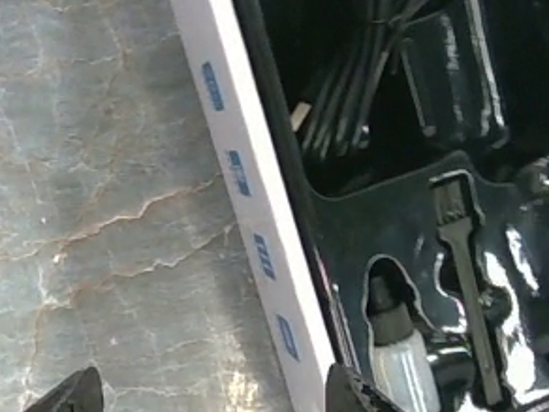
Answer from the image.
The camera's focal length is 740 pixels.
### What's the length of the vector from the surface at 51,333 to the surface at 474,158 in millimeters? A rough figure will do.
170mm

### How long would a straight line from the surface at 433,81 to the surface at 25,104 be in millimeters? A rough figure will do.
146mm

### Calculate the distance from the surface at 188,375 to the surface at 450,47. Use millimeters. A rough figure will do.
156mm

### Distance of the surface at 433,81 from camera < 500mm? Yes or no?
yes

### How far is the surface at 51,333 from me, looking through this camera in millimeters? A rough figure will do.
261mm

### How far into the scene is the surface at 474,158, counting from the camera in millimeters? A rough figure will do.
286mm

